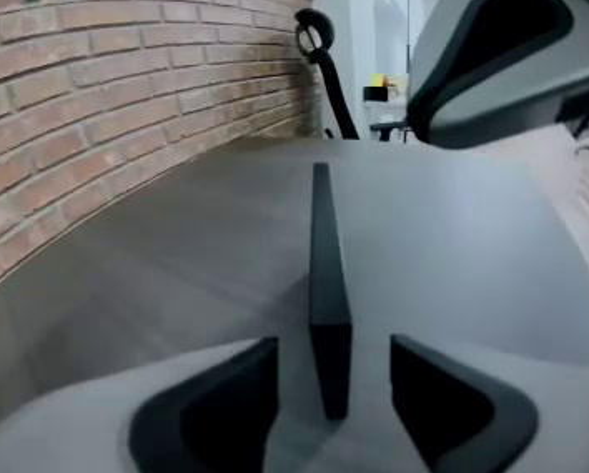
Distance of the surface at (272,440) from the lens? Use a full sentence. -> The range from the camera to the surface at (272,440) is 14.3 cm.
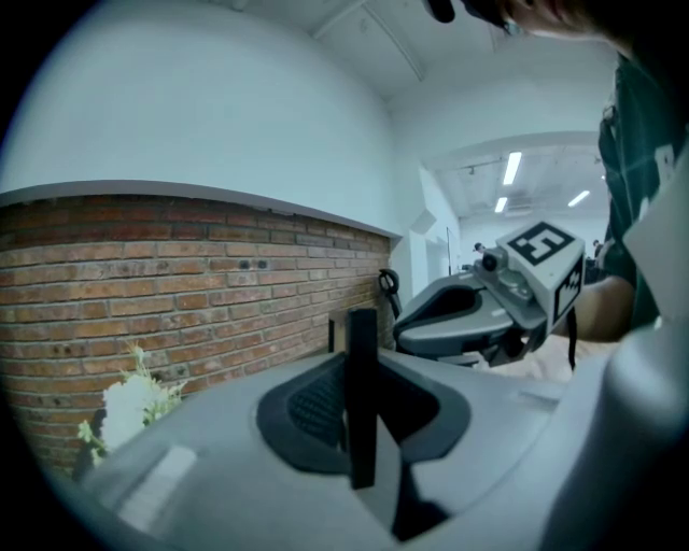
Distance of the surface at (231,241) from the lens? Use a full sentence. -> The range from the camera to the surface at (231,241) is 52.8 cm.
